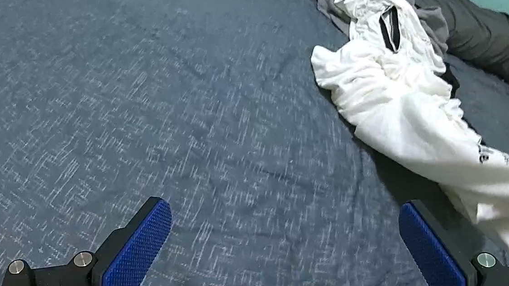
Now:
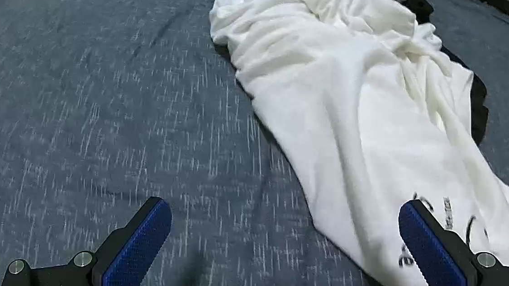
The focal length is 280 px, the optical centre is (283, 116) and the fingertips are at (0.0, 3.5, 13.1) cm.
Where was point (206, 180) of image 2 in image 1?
[327, 174]
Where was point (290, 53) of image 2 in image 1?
[379, 98]
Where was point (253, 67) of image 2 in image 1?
[355, 106]
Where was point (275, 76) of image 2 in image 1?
[370, 111]
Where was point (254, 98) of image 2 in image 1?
[356, 126]
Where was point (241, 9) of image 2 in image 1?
[345, 68]
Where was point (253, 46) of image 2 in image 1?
[355, 93]
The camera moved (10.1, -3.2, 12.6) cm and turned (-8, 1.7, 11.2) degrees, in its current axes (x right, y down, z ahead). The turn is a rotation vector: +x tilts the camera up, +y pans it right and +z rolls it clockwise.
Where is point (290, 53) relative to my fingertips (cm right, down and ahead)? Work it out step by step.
Same point in image 1: (379, 98)
Lens distortion: too large to triangulate
Depth ≈ 21.9 cm
Right of the camera = (x − centre x) × depth / focal length = (290 − 283) × 21.9 / 280 = 0.5 cm
Down from the camera = (y − centre y) × depth / focal length = (53 − 116) × 21.9 / 280 = -4.9 cm
Offset = (right, down, depth) − fingertips = (0.5, -4.9, 21.9) − (0.0, 3.5, 13.1) = (0.5, -8.4, 8.8) cm
Between the fingers? no
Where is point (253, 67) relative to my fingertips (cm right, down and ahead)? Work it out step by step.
Same point in image 1: (355, 106)
Lens distortion: small
Corrected for the turn = (355, 106) rotated by (8, -1.7, -11.2) degrees = (340, 54)
Parallax in x = 340 − 253 = 87 px
Pixels from centre = 340 − 283 = 57 px
Depth = (focal length × move right − pixels from centre × move ahead) / parallax = (280 × 10.1 − 57 × 12.6) / 87 = (2828 − 718.2) / 87 = 2109.8 / 87 = 24.3 cm
Right of the camera = (x − centre x) × depth / focal length = (253 − 283) × 24.3 / 280 = -2.6 cm
Down from the camera = (y − centre y) × depth / focal length = (67 − 116) × 24.3 / 280 = -4.3 cm
Offset = (right, down, depth) − fingertips = (-2.6, -4.3, 24.3) − (0.0, 3.5, 13.1) = (-2.6, -7.8, 11.2) cm
Between the fingers? no
